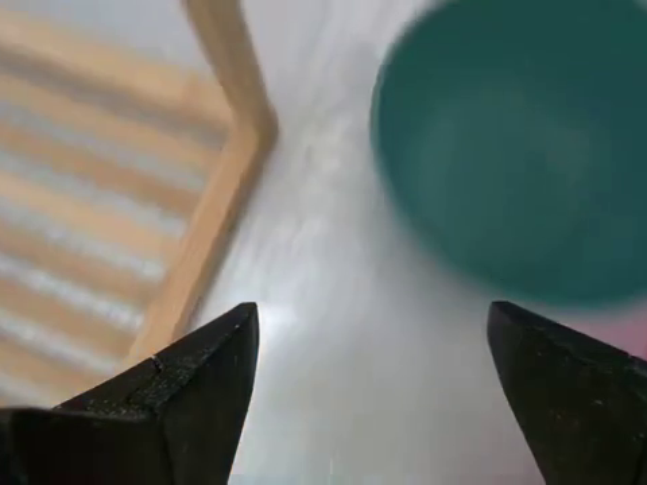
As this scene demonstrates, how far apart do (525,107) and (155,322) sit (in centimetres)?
23.6

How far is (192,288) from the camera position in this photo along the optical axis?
22.5 centimetres

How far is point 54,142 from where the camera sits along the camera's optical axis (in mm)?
266

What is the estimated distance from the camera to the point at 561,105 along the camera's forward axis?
0.24m

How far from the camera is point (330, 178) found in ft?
0.85

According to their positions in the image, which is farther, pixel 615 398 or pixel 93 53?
pixel 93 53

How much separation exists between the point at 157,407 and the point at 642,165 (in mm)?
252

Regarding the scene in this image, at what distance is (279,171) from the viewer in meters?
0.26

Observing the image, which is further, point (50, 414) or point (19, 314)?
point (19, 314)

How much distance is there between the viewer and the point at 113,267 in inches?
9.65

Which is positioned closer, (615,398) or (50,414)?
(50,414)

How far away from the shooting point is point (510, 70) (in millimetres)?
240

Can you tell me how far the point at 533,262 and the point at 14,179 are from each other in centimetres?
30.1

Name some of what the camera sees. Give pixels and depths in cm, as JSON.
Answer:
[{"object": "dark green bowl", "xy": [558, 148], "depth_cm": 24.8}]

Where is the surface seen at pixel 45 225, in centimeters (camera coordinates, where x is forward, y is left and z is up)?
(25.3, 16.0, 1.0)

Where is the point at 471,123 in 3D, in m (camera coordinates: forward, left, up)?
(0.255, -0.087, 0.070)

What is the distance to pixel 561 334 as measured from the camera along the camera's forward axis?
8.3 centimetres
